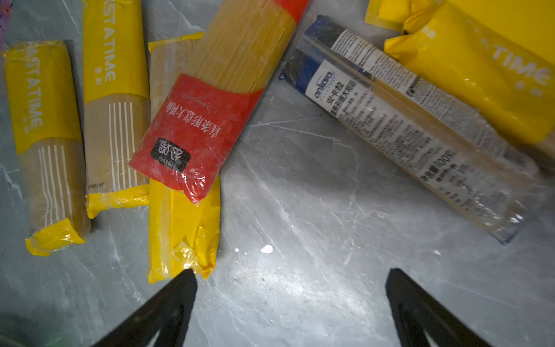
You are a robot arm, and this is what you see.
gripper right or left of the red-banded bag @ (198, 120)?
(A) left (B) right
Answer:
B
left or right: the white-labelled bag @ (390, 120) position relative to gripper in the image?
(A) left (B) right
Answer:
B
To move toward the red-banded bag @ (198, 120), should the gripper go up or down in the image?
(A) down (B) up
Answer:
B
